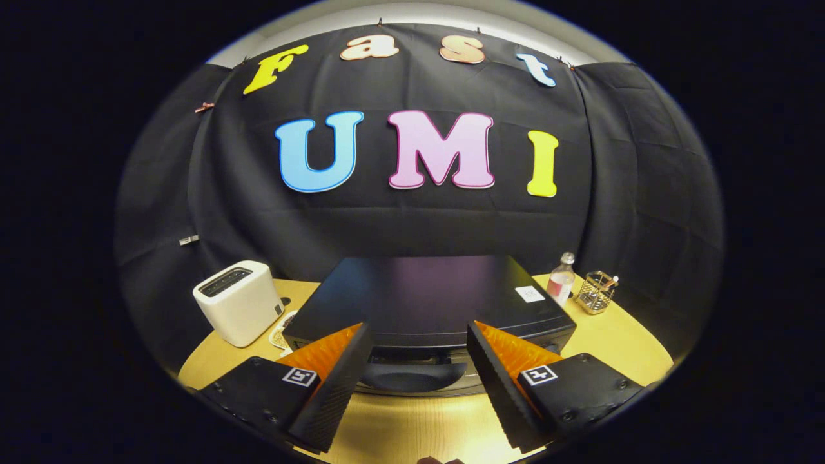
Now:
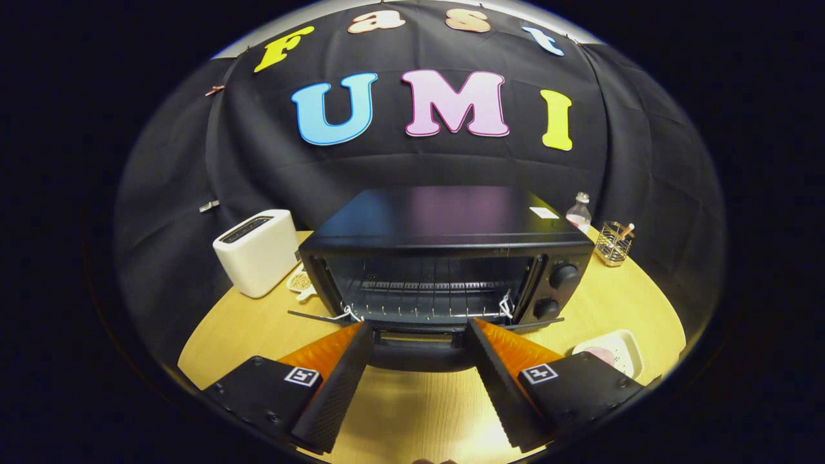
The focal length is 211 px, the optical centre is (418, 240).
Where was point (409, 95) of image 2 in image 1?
[395, 141]
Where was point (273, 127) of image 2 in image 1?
[256, 164]
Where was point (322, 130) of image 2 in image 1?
[304, 175]
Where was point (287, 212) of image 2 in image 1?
[266, 267]
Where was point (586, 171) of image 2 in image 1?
[569, 217]
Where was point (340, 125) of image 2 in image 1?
[322, 171]
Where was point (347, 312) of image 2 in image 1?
hidden
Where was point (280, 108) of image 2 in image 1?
[264, 143]
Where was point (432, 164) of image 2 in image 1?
[415, 217]
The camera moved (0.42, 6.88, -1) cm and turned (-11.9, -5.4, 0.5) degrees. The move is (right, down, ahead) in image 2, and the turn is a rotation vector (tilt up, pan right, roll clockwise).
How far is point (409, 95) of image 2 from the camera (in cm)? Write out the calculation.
Match in image 1: (395, 141)
Lens distortion: too large to triangulate
Depth ≈ 54.6 cm
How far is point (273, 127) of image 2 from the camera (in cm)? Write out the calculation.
Match in image 1: (256, 164)
Lens distortion: too large to triangulate
Depth ≈ 56.0 cm
